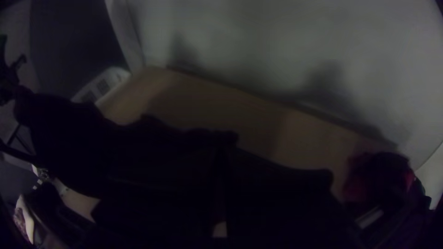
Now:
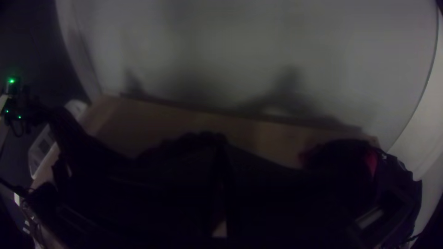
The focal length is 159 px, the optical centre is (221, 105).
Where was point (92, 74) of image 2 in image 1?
[137, 43]
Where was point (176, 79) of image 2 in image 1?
[233, 59]
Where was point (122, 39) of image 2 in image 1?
[177, 11]
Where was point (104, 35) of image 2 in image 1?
[156, 5]
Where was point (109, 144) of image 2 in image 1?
[155, 117]
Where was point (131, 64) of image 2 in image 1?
[184, 37]
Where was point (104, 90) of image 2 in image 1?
[147, 60]
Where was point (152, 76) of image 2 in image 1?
[206, 52]
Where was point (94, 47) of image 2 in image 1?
[142, 16]
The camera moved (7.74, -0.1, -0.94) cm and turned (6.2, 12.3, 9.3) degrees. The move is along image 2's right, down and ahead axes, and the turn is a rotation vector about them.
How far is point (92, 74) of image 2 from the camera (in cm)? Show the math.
Match in image 1: (137, 43)
Lens distortion: too large to triangulate
Depth by eye ~ 90.7 cm
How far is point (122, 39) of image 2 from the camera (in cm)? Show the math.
Match in image 1: (177, 11)
Lens distortion: too large to triangulate
Depth by eye ~ 58.6 cm
